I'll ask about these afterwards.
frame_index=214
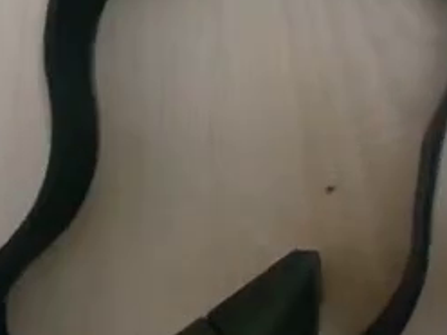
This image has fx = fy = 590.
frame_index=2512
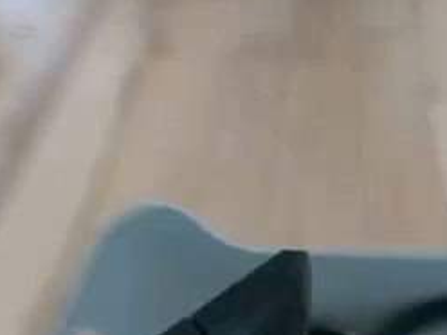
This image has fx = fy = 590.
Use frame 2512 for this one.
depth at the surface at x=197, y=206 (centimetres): 32.1
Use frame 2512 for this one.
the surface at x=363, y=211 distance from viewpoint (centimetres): 30.4
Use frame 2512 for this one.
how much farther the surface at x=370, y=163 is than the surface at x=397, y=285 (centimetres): 10.4
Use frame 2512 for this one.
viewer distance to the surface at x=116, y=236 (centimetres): 21.0
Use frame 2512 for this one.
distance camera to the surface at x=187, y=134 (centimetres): 36.3
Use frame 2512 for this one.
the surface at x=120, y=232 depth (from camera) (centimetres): 21.1
